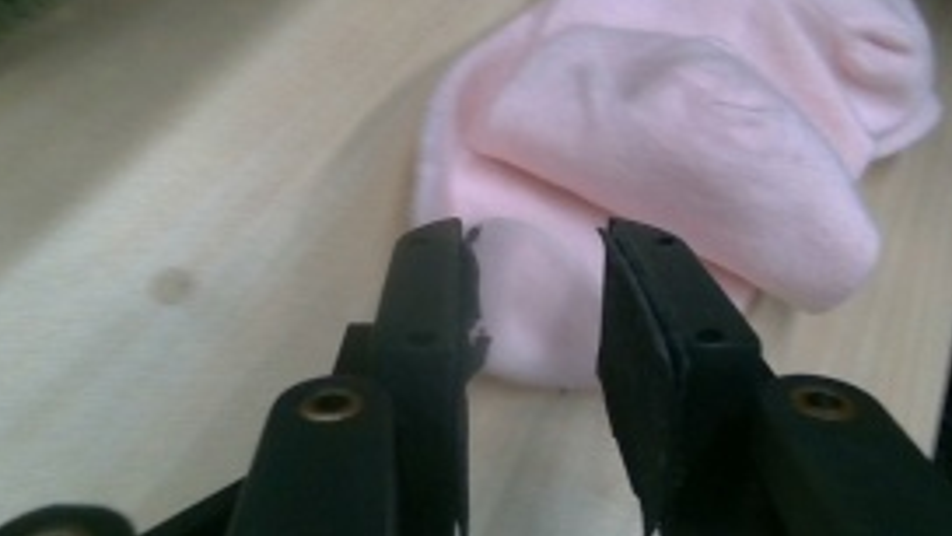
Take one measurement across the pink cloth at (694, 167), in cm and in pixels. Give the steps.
True size ≈ 8.7 cm
Opposite edges: (524, 18), (842, 298)
Apparent size = √((842 − 524)² + (298 − 18)²) = 424 px
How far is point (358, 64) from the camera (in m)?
0.149
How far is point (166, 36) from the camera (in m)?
0.135
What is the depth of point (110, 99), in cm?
12.6
